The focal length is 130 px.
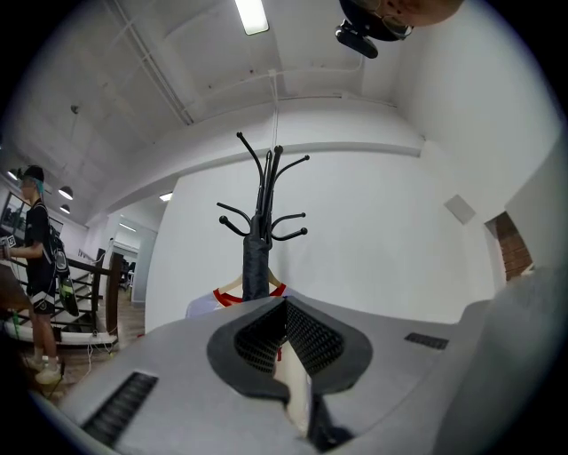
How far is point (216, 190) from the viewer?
980 mm

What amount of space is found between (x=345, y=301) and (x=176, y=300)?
3.421ft

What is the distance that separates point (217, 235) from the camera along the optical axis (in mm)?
817

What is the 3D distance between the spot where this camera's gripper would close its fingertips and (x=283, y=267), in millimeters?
586

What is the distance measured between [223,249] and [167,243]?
0.586 meters

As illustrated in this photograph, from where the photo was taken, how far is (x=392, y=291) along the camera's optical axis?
52.6 centimetres

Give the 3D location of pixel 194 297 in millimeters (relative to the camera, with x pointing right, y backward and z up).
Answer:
(-559, -682, -434)

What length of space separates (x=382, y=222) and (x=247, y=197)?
864 millimetres

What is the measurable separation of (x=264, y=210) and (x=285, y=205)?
425 mm

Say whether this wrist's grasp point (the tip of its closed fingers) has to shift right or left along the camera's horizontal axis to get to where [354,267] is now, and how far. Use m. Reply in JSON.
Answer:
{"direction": "right", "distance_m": 0.339}

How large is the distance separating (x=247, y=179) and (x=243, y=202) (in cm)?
20.3

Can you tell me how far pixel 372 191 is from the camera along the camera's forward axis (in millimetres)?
755

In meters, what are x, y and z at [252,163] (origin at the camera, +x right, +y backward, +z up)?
(-0.270, -1.030, 0.531)

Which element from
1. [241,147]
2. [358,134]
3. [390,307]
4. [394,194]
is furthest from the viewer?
[241,147]

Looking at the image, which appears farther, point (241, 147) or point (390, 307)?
point (241, 147)

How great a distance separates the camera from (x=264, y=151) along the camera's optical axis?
1002mm

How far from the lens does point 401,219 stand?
0.652 metres

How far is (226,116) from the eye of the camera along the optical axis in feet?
4.992

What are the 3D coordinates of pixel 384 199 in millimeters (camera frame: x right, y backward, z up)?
(624, -719, 174)

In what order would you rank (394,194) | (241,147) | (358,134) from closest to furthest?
(394,194) → (358,134) → (241,147)

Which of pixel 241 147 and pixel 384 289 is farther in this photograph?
pixel 241 147

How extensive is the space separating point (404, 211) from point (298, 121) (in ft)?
3.893

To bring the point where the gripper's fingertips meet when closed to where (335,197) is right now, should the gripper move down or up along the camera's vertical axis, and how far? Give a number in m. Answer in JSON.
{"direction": "up", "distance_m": 0.234}

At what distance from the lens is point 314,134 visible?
96.7 cm

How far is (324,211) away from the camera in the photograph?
2.491 ft

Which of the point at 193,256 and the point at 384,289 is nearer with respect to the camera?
the point at 384,289

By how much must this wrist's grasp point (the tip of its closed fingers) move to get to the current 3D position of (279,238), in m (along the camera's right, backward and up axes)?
(-0.026, -0.288, 0.019)
